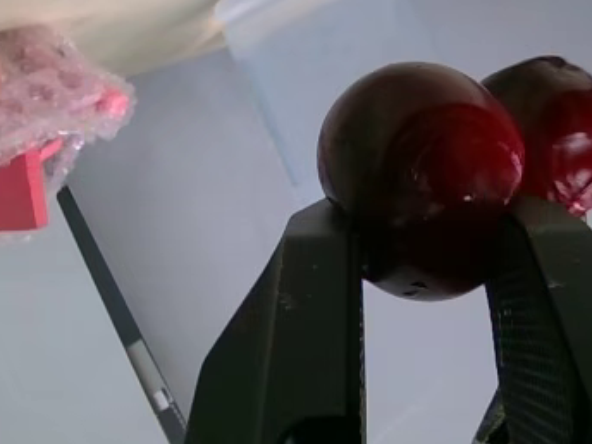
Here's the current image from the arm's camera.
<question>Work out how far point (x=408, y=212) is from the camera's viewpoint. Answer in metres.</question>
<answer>About 0.084m.</answer>
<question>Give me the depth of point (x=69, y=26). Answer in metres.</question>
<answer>About 0.436m.</answer>
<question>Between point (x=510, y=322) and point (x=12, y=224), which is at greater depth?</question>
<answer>Point (x=12, y=224).</answer>
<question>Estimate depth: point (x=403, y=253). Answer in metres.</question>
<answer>About 0.087m.</answer>
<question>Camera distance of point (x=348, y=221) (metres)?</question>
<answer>About 0.087m.</answer>
